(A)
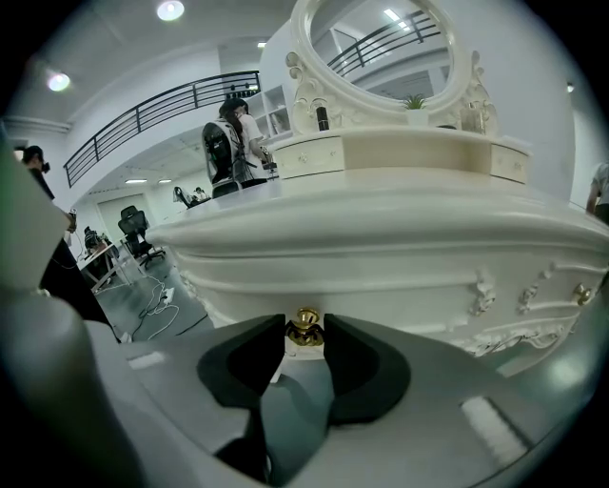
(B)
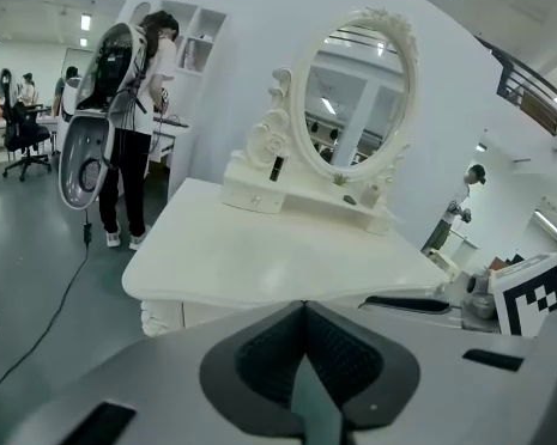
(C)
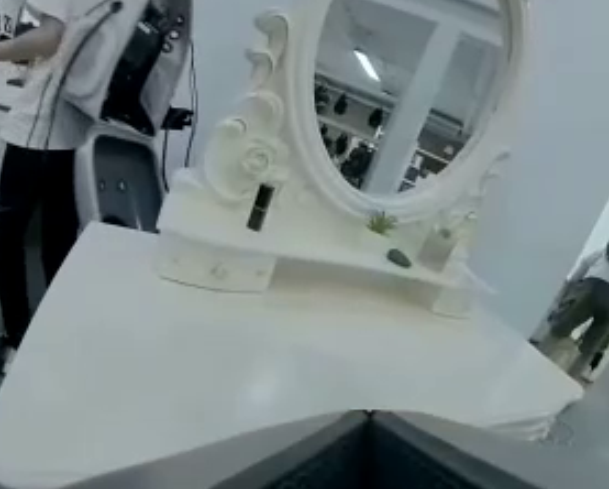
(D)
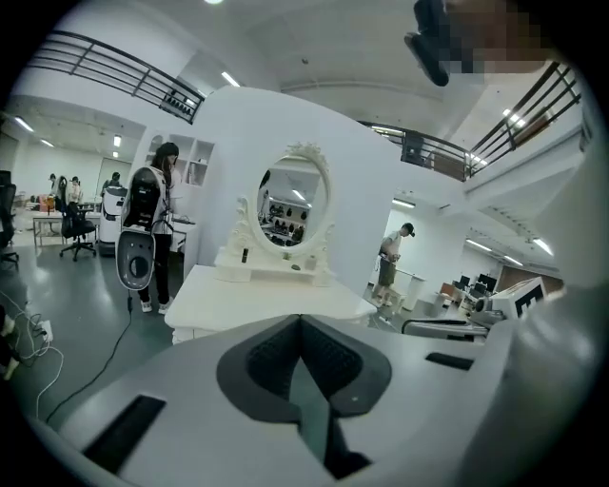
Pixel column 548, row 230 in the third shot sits 84.2 cm from the camera.
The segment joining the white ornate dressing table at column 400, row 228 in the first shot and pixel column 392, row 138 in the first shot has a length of 33.4 cm.
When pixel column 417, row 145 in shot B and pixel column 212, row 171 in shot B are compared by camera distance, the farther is pixel column 212, row 171 in shot B.
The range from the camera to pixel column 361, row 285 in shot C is 66.9 cm.
